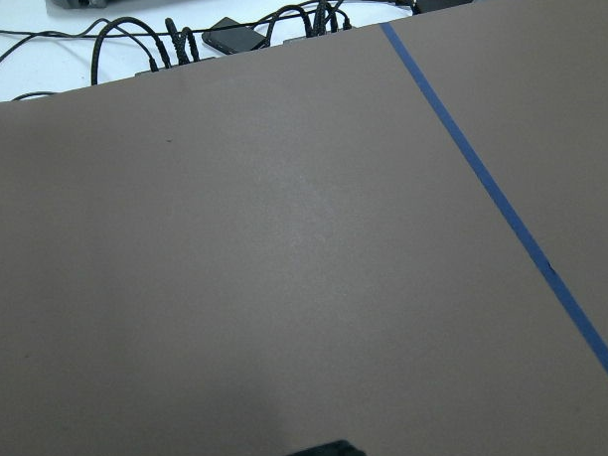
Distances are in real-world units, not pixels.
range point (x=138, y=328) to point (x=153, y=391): 4.0 cm
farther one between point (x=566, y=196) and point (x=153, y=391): Point (x=566, y=196)
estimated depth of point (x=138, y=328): 27.8 cm
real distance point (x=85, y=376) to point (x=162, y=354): 4.4 cm
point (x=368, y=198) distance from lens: 33.0 cm
